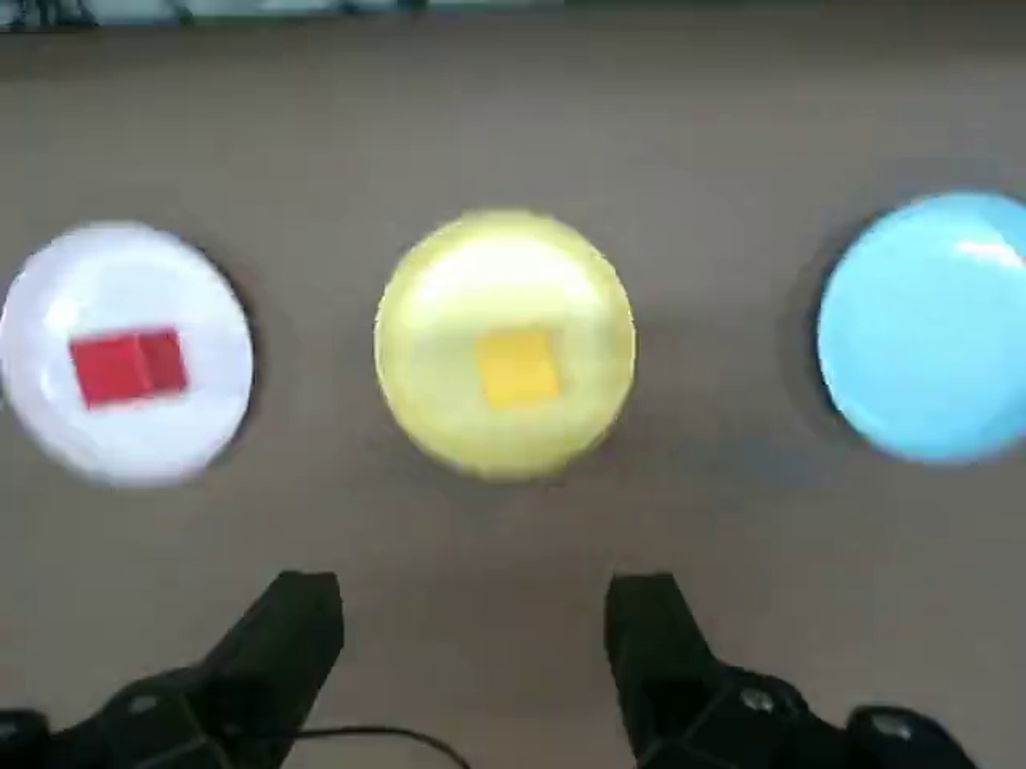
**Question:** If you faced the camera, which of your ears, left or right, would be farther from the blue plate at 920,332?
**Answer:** Right

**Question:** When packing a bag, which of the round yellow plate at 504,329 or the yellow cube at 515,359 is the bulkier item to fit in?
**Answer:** The round yellow plate

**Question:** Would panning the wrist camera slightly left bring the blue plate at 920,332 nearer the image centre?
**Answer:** No

